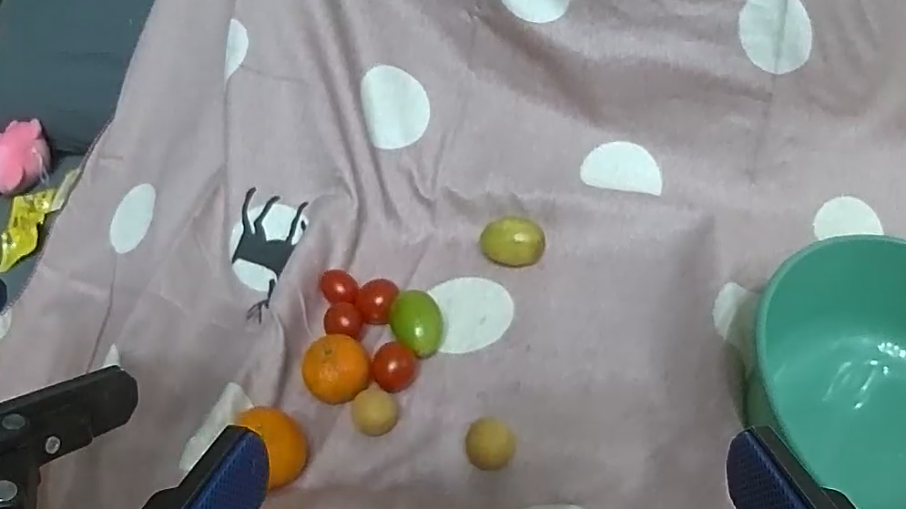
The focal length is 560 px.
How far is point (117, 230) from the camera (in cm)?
44.8
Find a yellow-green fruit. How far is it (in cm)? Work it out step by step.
Pixel: (510, 241)
Opposite edges: (479, 241), (544, 241)
Apparent size = 544 - 479 = 65 px
Actual size ≈ 4.7 cm
Depth = focal length * actual size / apparent size = 560 * 4.7 / 65 = 40.5 cm
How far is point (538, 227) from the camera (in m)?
0.425
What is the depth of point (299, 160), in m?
0.429
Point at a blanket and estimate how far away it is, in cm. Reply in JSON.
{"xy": [702, 28], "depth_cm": 39.7}
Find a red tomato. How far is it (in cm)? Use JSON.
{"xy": [393, 365], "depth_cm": 32.2}
